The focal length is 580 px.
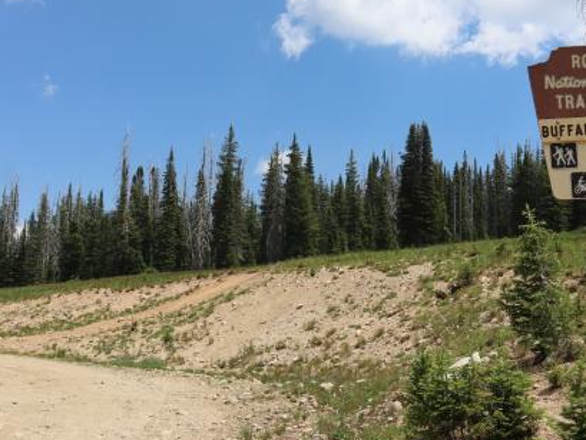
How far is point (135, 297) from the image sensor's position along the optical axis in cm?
4049

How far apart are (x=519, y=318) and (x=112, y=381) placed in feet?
41.0

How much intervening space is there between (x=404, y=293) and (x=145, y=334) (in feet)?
46.1

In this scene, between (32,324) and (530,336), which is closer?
(530,336)

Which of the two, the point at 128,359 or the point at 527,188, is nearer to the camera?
the point at 128,359

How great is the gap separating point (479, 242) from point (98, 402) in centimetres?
1839

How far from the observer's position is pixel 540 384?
11024mm

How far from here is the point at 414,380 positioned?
31.6ft

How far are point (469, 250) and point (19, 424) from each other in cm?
1854

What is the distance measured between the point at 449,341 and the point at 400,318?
4671 mm

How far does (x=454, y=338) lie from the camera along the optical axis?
54.6ft

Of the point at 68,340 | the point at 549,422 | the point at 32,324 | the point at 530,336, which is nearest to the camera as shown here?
the point at 549,422

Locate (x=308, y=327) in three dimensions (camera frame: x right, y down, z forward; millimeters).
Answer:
(696, 4512, 24453)

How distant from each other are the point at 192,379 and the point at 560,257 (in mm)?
13360

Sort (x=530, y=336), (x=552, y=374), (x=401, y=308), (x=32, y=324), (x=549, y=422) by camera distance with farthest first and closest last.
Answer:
(x=32, y=324)
(x=401, y=308)
(x=530, y=336)
(x=552, y=374)
(x=549, y=422)

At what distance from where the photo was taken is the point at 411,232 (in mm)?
67019

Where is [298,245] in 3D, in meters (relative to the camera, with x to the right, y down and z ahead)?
(0.82, 3.25, 72.70)

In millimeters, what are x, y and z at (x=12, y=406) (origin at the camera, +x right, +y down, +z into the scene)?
(-6694, 4472, 14428)

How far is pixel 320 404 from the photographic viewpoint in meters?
15.3

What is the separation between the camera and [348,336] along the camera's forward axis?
2191cm

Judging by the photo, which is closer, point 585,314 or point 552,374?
point 552,374

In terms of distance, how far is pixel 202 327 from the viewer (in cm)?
2924

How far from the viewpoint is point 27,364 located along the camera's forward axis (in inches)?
842
